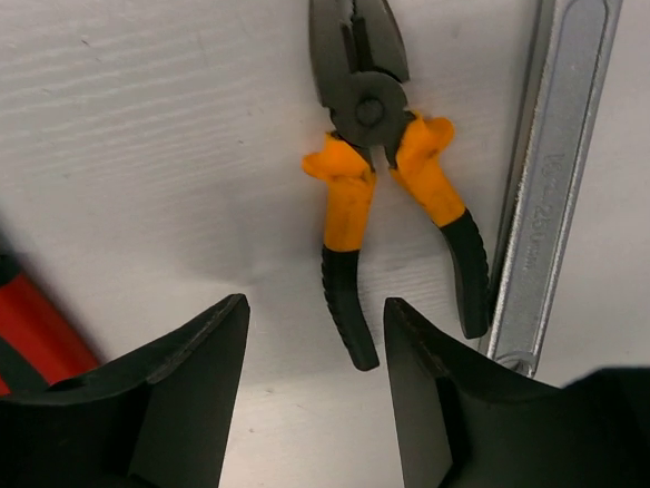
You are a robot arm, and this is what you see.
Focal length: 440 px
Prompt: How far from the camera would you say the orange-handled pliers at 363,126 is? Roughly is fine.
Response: 12 centimeters

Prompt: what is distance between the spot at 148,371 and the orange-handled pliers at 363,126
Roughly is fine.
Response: 8 centimeters

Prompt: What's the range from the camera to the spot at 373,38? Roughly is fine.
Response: 11 centimeters

